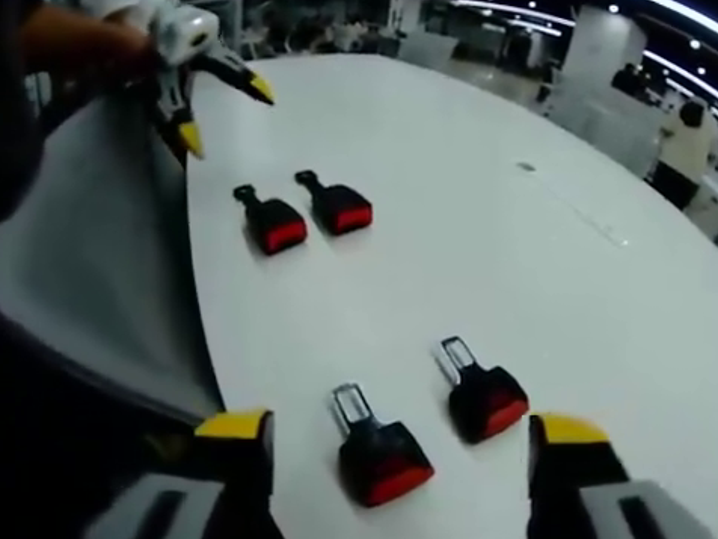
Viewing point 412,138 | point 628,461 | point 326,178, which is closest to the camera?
point 628,461

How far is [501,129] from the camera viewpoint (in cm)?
74.1

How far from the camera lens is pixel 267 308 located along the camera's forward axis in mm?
279

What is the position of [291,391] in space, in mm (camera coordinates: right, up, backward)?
(-52, -91, -225)

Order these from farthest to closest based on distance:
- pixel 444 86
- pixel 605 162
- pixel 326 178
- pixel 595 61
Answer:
pixel 595 61
pixel 444 86
pixel 605 162
pixel 326 178

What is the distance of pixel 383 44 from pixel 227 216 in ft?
17.25

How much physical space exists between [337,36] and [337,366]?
17.738ft

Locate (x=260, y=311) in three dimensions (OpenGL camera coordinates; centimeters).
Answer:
(-8.9, -3.7, -27.5)

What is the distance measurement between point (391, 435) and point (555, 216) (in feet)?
1.43

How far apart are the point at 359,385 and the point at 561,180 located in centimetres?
59.9

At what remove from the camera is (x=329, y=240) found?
0.35 m

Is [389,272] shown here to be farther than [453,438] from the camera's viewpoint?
Yes

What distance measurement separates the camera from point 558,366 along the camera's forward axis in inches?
9.79

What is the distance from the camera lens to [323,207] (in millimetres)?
352

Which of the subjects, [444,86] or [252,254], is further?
[444,86]

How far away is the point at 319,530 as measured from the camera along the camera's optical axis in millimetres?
154

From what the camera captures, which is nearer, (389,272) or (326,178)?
(389,272)

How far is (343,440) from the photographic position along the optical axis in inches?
7.94

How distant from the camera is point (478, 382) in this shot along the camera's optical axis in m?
0.21

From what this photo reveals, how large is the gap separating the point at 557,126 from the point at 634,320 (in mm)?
957

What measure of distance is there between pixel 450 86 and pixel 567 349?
3.789 ft

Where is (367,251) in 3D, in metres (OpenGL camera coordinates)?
(0.009, 0.019, -0.341)

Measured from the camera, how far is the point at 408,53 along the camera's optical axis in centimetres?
163.5
